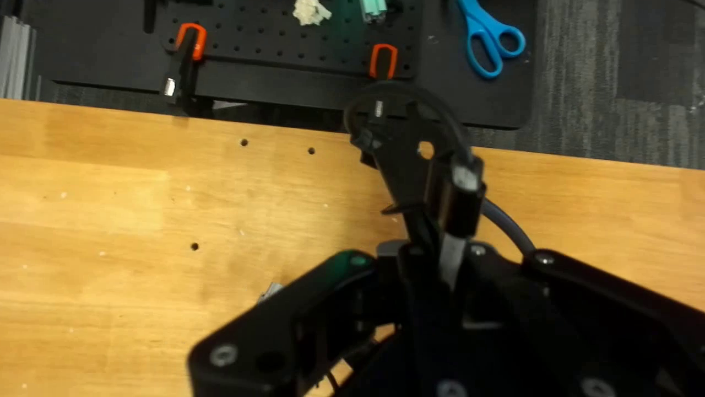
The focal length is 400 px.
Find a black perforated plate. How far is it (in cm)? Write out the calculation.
Location: (258, 35)
Opposite edges: (160, 39), (418, 39)
Size in the image = 418 - 160 = 258 px
Physical size ≈ 31.3 cm
Distance from the camera = focal length × physical size / size in the image = 400 × 31.3 / 258 = 48.5 cm
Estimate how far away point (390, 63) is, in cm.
47.9
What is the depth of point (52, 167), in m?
0.484
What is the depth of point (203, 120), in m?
0.493
